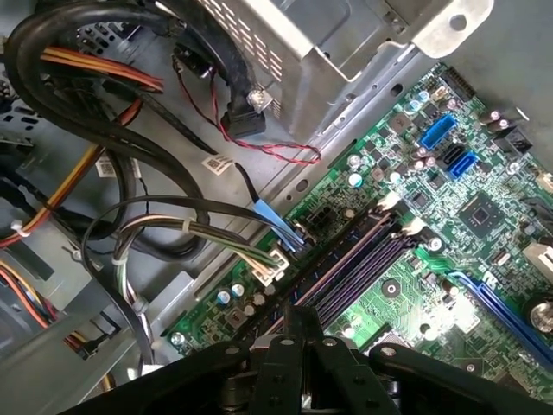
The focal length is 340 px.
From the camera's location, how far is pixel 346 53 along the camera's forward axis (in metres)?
0.216

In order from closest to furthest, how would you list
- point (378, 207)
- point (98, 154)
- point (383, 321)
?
point (98, 154)
point (378, 207)
point (383, 321)

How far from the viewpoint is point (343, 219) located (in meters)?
0.209

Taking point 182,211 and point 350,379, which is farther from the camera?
point 182,211

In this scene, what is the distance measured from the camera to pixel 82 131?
0.141 meters

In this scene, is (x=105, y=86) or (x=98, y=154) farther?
(x=105, y=86)

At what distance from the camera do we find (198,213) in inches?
7.82

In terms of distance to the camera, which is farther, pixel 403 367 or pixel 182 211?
pixel 182 211

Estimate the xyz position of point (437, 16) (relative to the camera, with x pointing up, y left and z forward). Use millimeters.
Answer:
(37, -30, 64)

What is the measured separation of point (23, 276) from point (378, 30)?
0.243 meters

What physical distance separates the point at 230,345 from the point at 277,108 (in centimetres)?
11.3

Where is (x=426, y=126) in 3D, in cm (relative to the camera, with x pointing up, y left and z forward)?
(5.1, -9.0, 20.5)

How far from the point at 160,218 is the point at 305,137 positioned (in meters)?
0.086

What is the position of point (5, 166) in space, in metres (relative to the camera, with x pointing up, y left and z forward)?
(0.025, 0.151, 0.187)

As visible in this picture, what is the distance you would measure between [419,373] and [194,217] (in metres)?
0.163

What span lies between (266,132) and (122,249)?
0.108m

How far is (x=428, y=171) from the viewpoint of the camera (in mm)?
208

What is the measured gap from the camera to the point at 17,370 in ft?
0.432

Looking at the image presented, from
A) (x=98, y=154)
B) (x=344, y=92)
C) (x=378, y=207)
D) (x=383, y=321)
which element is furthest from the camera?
(x=383, y=321)

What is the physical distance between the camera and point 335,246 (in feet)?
0.664

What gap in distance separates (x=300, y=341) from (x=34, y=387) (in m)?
0.106

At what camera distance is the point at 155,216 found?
15.9 centimetres

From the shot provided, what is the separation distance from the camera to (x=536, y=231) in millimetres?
211
